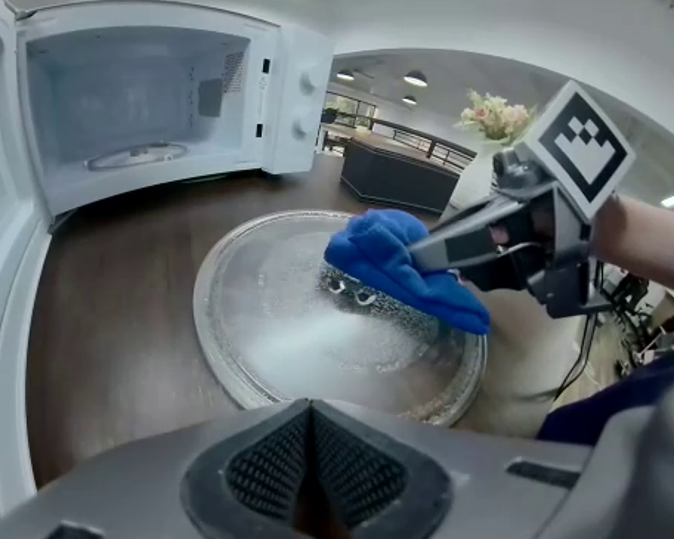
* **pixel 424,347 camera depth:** 17 centimetres.
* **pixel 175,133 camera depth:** 38 centimetres.
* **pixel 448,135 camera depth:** 390 centimetres.
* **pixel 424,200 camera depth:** 45 centimetres.
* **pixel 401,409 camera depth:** 12 centimetres.
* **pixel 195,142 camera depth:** 38 centimetres.
